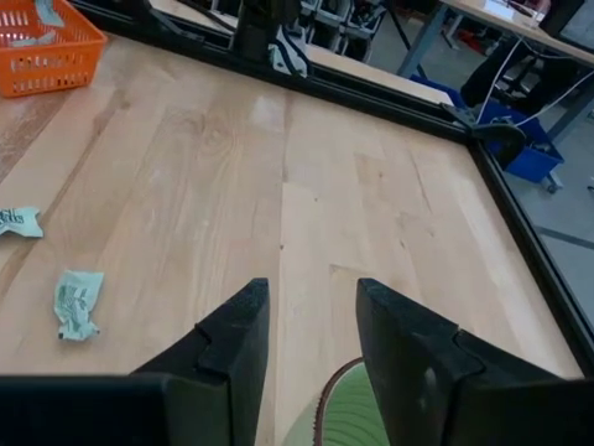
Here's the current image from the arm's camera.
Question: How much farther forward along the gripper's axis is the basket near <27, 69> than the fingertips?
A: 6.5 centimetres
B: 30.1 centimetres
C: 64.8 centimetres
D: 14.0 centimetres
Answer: B

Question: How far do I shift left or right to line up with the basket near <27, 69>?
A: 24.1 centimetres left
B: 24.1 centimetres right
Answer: A

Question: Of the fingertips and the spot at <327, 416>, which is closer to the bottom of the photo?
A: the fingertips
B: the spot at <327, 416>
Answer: B

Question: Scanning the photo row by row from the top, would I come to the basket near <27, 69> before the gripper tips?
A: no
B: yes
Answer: B

